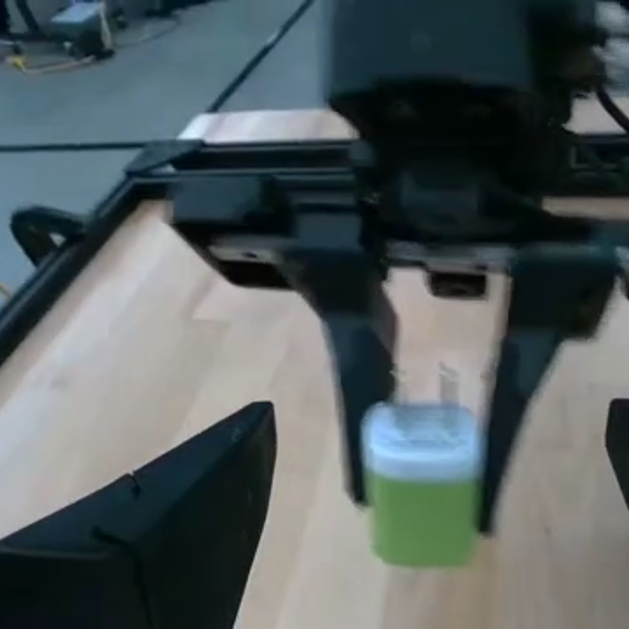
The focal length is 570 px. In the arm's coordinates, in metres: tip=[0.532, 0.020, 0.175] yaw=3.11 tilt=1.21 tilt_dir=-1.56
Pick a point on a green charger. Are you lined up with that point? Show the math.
Green charger: at (423, 442)
Spot straight below the gripper: (451, 561)
Gap right in the image: about -0.005 m
Gap up in the image: about 0.018 m
Image right, in the arm's axes = (cos(yaw), sin(yaw)) = (cos(3.11), sin(3.11)) = (-1.000, 0.032)
Image up, in the arm's axes = (-sin(yaw), cos(yaw)) = (-0.032, -1.000)
Move = gap right * image right + gap up * image up = -0.005 * (-1.000, 0.032) + 0.018 * (-0.032, -1.000) = (0.004, -0.018) m
New position = tip + move = (0.532, 0.020) + (0.004, -0.018) = (0.536, 0.002) m
Length of the move = sqrt(0.004^2 + (-0.018)^2) = 0.018 m
Lined up (within 0.02 m)? 0.018 < 0.02, so yes
